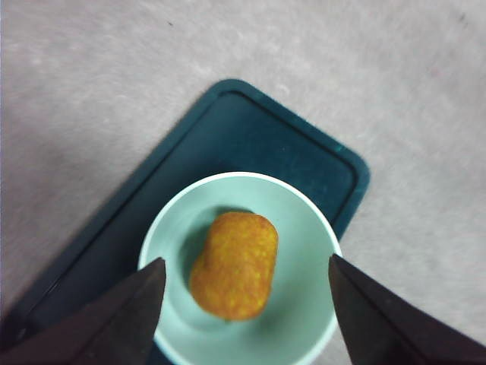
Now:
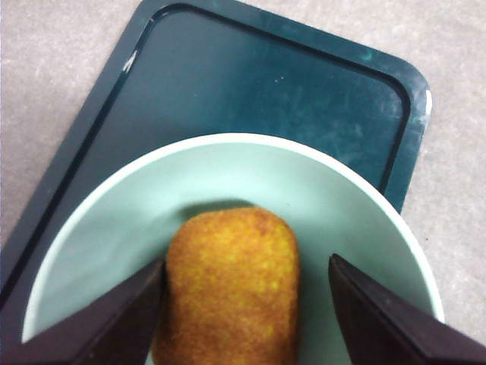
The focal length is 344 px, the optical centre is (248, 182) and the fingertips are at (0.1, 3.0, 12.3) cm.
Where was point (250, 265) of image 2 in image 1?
[254, 241]
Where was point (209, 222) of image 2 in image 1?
[235, 216]
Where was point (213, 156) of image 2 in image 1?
[242, 183]
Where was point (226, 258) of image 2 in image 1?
[242, 235]
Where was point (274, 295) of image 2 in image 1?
[263, 258]
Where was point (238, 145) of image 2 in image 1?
[258, 180]
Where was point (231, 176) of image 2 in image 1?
[251, 196]
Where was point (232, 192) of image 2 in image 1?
[248, 205]
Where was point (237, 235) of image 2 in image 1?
[249, 225]
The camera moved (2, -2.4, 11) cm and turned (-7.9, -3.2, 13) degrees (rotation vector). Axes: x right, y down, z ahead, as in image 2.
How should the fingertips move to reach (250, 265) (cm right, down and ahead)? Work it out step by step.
Same point in image 1: (254, 241)
Lens distortion: small
With the camera's turn undone = (254, 241) rotated by (7.9, 3.2, -13) degrees = (281, 189)
Shift in y = 189 - 265 = -76 px
Pixels from centre = 189 - 182 = 7 px
Depth = (focal length * move down - pixels from centre * move ahead) / shift = (344 * (-2.4) - 7 * 11) / (-76) = (-825.6 - 77) / (-76) = -902.6 / (-76) = 11.9 cm
Right of the camera = (x - centre x) * depth / focal length = (250 - 248) * 11.9 / 344 = 0.1 cm
Down from the camera = (y - centre y) * depth / focal length = (265 - 182) * 11.9 / 344 = 2.9 cm
From the fingertips = (right, down, depth) - fingertips = (0.1, 2.9, 11.9) - (0.1, 3.0, 12.3) = (0.0, -0.1, -0.4) cm
Is that point where the fingertips would close? yes
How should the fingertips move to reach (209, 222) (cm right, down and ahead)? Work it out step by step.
Same point in image 1: (235, 216)
Lens distortion: small
With the camera's turn undone = (235, 216) rotated by (7.9, 3.2, -13) degrees = (257, 169)
Shift in y = 169 - 222 = -53 px
Pixels from centre = 169 - 182 = -13 px
Depth = (focal length * move down - pixels from centre * move ahead) / shift = (344 * (-2.4) - (-13) * 11) / (-53) = (-825.6 - (-143)) / (-53) = -682.6 / (-53) = 12.9 cm
Right of the camera = (x - centre x) * depth / focal length = (209 - 248) * 12.9 / 344 = -1.5 cm
Down from the camera = (y - centre y) * depth / focal length = (222 - 182) * 12.9 / 344 = 1.5 cm
From the fingertips = (right, down, depth) - fingertips = (-1.5, 1.5, 12.9) - (0.1, 3.0, 12.3) = (-1.6, -1.5, 0.6) cm
Is that point where the fingertips would close? maybe
